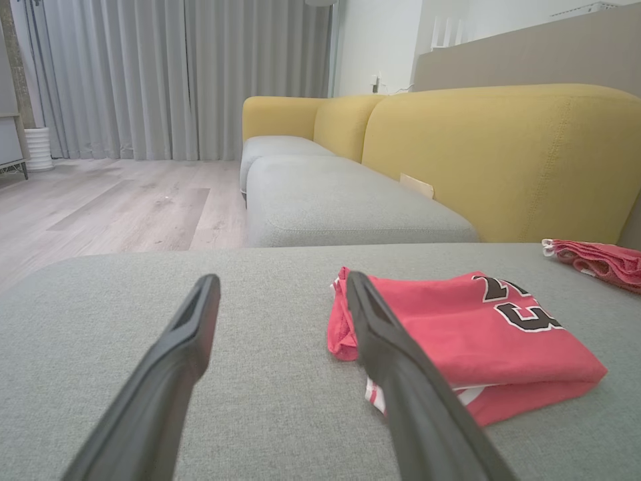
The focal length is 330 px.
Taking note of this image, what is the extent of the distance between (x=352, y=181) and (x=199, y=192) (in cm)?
154.3

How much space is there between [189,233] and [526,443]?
1.522m

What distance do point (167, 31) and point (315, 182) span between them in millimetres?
3213

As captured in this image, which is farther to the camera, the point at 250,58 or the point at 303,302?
the point at 250,58

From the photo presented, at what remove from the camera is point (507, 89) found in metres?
0.943

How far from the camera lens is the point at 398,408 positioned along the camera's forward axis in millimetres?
68

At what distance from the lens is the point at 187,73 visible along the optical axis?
3.344m

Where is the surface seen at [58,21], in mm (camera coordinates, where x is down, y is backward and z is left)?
(-2158, -2868, 2547)

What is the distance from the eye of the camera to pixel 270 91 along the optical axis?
142.42 inches

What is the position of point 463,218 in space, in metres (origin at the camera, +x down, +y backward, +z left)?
(-0.057, -0.907, -0.372)

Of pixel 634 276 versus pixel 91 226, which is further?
pixel 91 226

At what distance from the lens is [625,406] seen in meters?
0.285

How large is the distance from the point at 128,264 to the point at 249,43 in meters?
3.652

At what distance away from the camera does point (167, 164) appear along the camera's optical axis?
332.9 cm

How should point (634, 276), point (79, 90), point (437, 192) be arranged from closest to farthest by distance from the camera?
point (634, 276) < point (437, 192) < point (79, 90)

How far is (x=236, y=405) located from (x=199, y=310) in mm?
192

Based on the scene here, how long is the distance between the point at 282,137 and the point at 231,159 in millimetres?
1407

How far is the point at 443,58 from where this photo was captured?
1661mm

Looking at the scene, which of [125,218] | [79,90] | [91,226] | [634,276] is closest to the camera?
[634,276]

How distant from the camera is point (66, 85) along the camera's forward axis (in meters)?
3.078

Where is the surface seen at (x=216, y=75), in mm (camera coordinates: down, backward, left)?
(-1768, -3426, 1118)

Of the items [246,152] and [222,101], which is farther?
[222,101]

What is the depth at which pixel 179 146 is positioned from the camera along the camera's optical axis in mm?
3581
